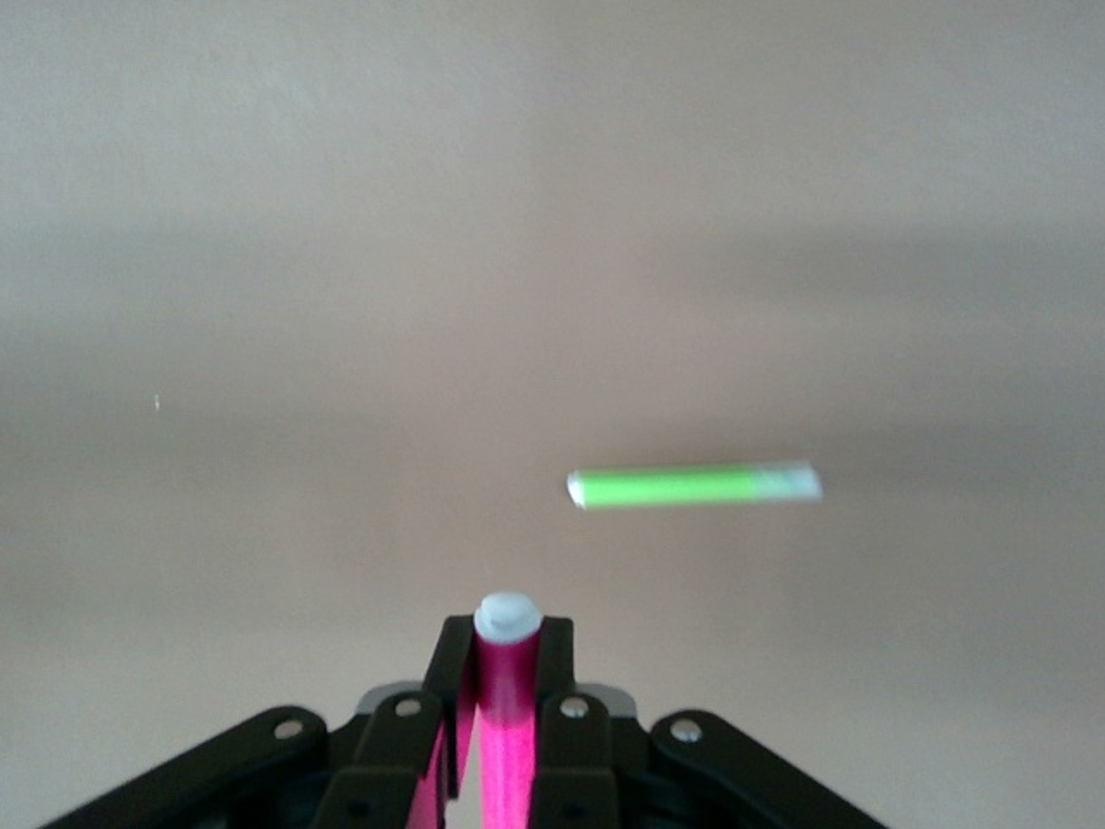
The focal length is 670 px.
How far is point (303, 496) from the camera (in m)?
0.401
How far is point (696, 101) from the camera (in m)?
0.307
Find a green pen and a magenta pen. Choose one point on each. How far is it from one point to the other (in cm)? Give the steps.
Green pen: pixel (762, 482), depth ≈ 36.9 cm
Magenta pen: pixel (508, 620), depth ≈ 14.4 cm
Difference in the image plane ≈ 12.4 cm
Depth difference = 36.9 - 14.4 = 22.5 cm
Distance = √(difference in the image plane² + depth difference²) = √(12.4² + 22.5²) = 25.7 cm
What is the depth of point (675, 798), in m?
0.105
